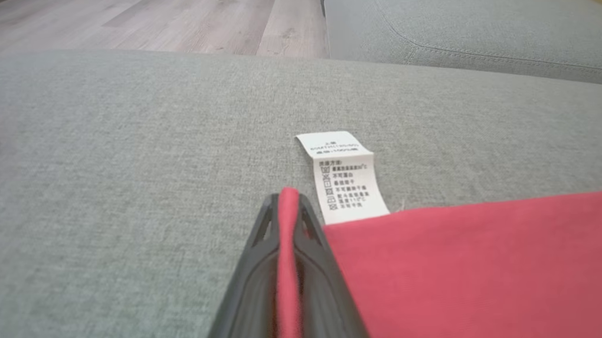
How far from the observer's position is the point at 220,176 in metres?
0.118

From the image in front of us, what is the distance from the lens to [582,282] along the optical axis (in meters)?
0.094

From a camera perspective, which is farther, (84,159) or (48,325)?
(84,159)

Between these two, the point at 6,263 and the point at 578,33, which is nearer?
the point at 6,263

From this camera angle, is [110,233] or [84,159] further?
[84,159]

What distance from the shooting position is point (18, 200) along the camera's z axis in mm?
103

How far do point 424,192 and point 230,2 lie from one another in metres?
1.785

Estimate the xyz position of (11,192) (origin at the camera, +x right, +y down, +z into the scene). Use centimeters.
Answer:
(-11.6, 0.9, 10.6)

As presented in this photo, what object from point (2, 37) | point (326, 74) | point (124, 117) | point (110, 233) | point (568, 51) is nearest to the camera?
point (110, 233)

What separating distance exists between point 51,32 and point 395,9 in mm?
1420

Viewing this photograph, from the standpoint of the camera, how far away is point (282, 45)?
1200 mm

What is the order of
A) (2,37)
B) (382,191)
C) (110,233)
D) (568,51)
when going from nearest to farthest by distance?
1. (110,233)
2. (382,191)
3. (568,51)
4. (2,37)

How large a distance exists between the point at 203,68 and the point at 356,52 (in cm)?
39.9

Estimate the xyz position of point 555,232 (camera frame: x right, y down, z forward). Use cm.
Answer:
(9.4, 2.4, 10.7)

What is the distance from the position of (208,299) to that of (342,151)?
75 millimetres

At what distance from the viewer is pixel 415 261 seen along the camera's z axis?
97 millimetres

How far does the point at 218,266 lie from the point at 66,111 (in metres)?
0.135

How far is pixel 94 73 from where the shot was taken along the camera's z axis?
0.189 metres

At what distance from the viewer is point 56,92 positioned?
0.546 feet

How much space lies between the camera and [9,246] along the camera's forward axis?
3.50 inches

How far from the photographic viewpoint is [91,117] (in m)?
0.147

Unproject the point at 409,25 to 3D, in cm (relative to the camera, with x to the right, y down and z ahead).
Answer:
(15.7, -20.7, 42.9)

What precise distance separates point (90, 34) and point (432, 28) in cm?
135.0
